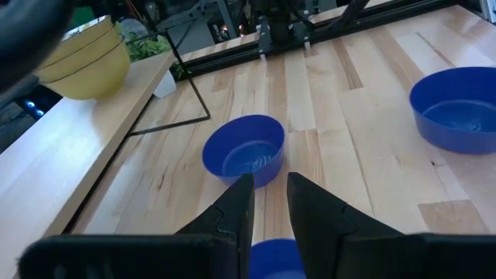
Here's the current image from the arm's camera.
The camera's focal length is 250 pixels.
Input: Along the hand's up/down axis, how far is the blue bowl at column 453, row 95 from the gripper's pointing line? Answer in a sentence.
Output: Relative to where the jaws point in the wrist view, the blue bowl at column 453, row 95 is 2 mm up.
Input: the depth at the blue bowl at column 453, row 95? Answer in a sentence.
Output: The distance between the lens and the blue bowl at column 453, row 95 is 322 mm.
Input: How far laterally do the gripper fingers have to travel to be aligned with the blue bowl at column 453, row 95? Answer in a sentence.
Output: The left/right gap between the gripper fingers and the blue bowl at column 453, row 95 measures 254 mm to the right.
